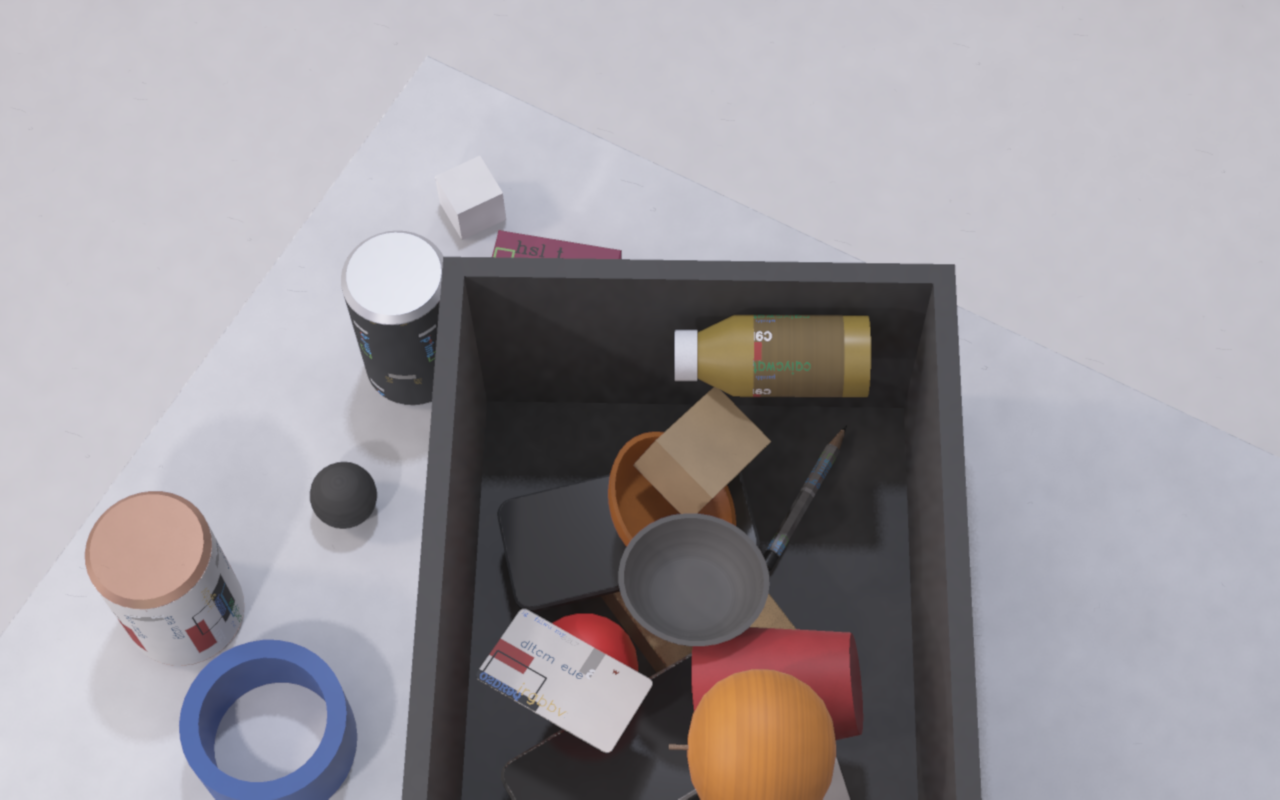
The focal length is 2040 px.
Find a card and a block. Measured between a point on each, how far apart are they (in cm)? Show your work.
Card: at (564, 680), depth ≈ 113.6 cm
Block: at (701, 452), depth ≈ 119.5 cm
Gap in the image plane ≈ 14.8 cm
Depth gap = 119.5 - 113.6 = 5.9 cm
Straight-line distance = √(gap in the image plane² + depth gap²) = √(14.8² + 5.9²) = 15.9 cm
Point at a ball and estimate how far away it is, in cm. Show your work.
Location: (343, 495)
Edges: (319, 471), (367, 518)
Apparent span = √((367 - 319)² + (518 - 471)²) = 67 px
True span ≈ 4.2 cm
Distance = focal length · true span / apparent span = 2040 · 4.2 / 67 = 127.9 cm
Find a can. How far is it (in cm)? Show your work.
Location: (165, 577)
Edges: (115, 614), (217, 542)
Apparent span = √((217 - 115)² + (614 - 542)²) = 125 px
True span ≈ 7.1 cm
Distance = focal length · true span / apparent span = 2040 · 7.1 / 125 = 115.9 cm
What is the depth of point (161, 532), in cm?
119.0
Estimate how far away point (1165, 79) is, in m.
2.420
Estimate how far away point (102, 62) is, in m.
2.450
